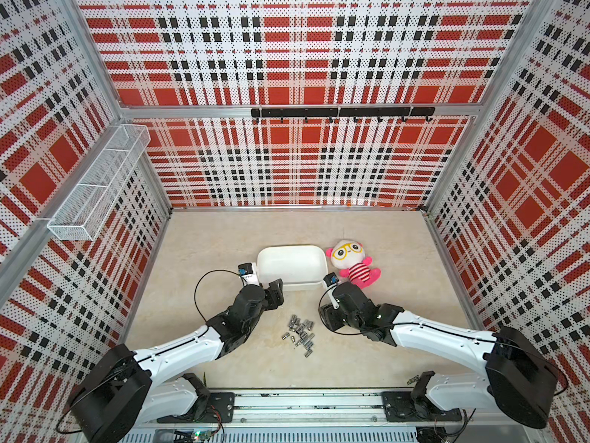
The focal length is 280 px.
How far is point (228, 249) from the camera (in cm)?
110.1
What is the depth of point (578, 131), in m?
0.637
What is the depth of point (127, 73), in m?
0.835
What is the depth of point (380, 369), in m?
0.821
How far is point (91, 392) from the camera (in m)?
0.428
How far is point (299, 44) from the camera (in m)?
0.782
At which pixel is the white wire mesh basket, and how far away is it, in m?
(79, 216), 0.694 m
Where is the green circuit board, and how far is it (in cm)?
(198, 436), 70.0 cm
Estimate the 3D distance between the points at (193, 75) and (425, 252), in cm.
102.8
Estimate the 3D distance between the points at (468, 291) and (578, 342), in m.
0.388
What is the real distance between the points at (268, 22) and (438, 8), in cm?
44.6
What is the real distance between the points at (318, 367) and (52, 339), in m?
0.689
